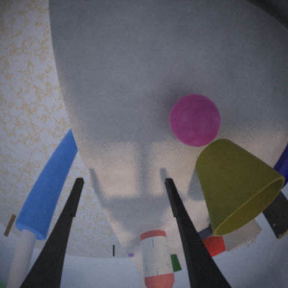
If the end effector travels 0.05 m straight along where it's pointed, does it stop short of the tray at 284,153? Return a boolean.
False
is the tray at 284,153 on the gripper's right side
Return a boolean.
True
